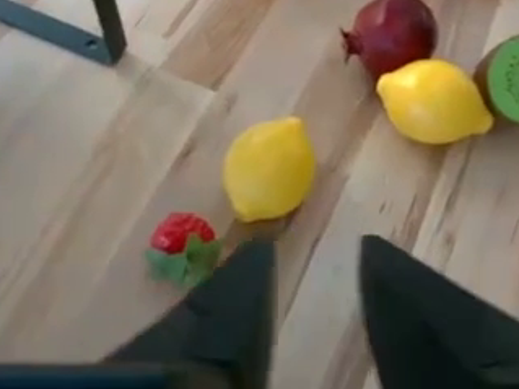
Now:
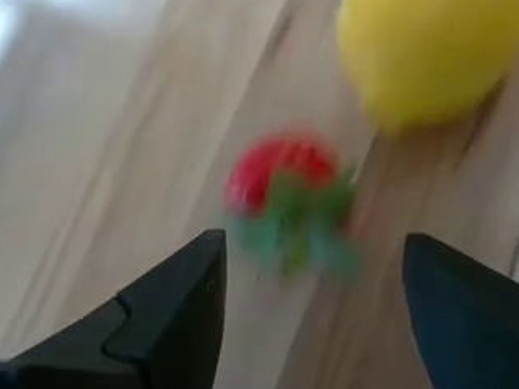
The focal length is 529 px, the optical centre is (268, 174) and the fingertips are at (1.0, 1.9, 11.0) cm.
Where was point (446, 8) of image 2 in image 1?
[278, 168]
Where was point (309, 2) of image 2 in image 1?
[206, 137]
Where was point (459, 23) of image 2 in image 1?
[284, 176]
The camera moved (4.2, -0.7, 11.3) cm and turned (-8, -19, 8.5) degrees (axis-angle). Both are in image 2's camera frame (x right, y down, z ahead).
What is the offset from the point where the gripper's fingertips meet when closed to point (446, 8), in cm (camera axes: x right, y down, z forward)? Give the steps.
In image 1: (278, 168)
Lens distortion: small
Without the rotation = (278, 168) rotated by (8, 19, -8.5) degrees = (455, 75)
Disparity in y = 75 - 8 = 67 px
Pixels from centre = 75 - 174 = -99 px
Depth = (focal length * move down - pixels from centre * move ahead) / disparity = (529 * (-0.7) - (-99) * 11.3) / 67 = (-370.3 - (-1118.7)) / 67 = 748.4 / 67 = 11.2 cm
Right of the camera = (x - centre x) * depth / focal length = (446 - 268) * 11.2 / 529 = 3.8 cm
Down from the camera = (y - centre y) * depth / focal length = (8 - 174) * 11.2 / 529 = -3.5 cm
Offset = (right, down, depth) - fingertips = (3.8, -3.5, 11.2) - (1.0, 1.9, 11.0) = (2.8, -5.4, 0.2) cm
Is that point where the fingertips would close? no
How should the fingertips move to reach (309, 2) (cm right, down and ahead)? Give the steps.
In image 1: (206, 137)
Lens distortion: small
Without the rotation = (206, 137) rotated by (8, 19, -8.5) degrees = (373, 57)
Disparity in x = 373 - 309 = 64 px
Pixels from centre = 373 - 268 = 105 px
Depth = (focal length * move right - pixels from centre * move ahead) / disparity = (529 * 4.2 - 105 * 11.3) / 64 = (2221.8 - 1186.5) / 64 = 1035.3 / 64 = 16.2 cm
Right of the camera = (x - centre x) * depth / focal length = (309 - 268) * 16.2 / 529 = 1.3 cm
Down from the camera = (y - centre y) * depth / focal length = (2 - 174) * 16.2 / 529 = -5.3 cm
Offset = (right, down, depth) - fingertips = (1.3, -5.3, 16.2) - (1.0, 1.9, 11.0) = (0.3, -7.2, 5.2) cm
Is that point where the fingertips would close? no
